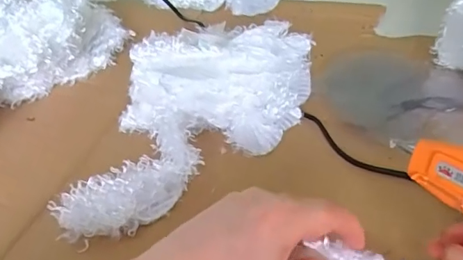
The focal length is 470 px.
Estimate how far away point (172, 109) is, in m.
0.374
